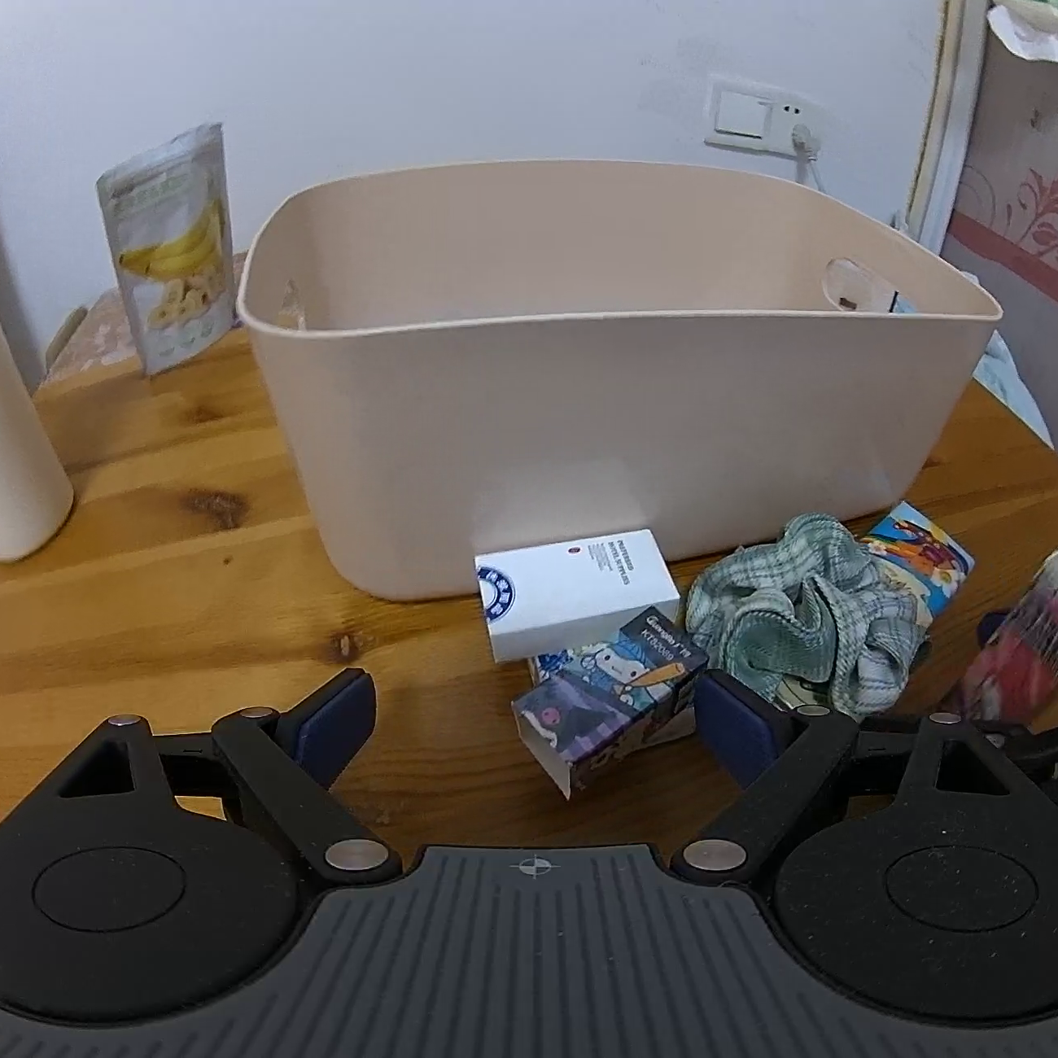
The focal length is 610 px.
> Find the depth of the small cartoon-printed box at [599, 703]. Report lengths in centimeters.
It's 14.9cm away.
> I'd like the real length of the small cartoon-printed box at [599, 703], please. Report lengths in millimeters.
Approximately 53mm.
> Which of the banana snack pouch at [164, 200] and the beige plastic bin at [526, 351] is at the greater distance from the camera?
Probably the banana snack pouch.
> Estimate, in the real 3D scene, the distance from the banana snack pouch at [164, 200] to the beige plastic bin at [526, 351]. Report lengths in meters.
I'd say 0.322m.
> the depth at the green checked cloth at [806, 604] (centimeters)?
Its depth is about 16.5cm.
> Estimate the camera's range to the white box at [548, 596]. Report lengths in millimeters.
It's roughly 183mm from the lens.
